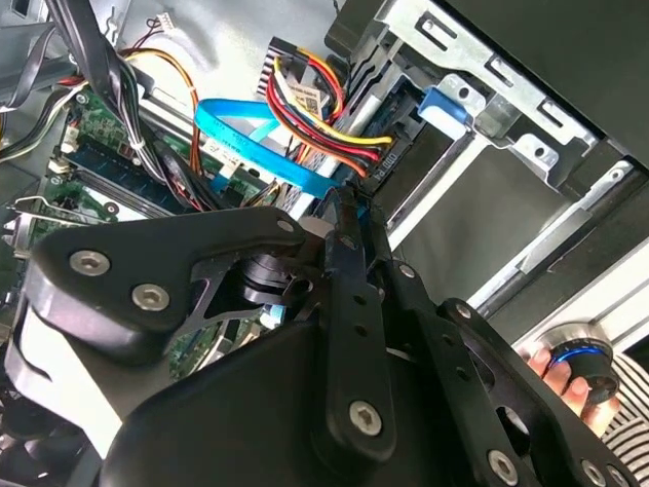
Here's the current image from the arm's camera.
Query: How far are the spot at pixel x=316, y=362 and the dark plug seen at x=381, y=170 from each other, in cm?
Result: roughly 9 centimeters
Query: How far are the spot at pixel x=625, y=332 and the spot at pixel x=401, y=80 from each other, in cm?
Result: roughly 40 centimeters
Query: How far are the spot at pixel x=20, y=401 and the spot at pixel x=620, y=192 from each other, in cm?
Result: roughly 40 centimeters
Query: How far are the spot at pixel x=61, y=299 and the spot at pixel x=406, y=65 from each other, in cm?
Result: roughly 13 centimeters
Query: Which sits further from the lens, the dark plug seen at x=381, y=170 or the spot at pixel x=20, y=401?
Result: The spot at pixel x=20, y=401 is more distant.
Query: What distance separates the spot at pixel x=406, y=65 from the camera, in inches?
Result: About 6 inches from the camera.
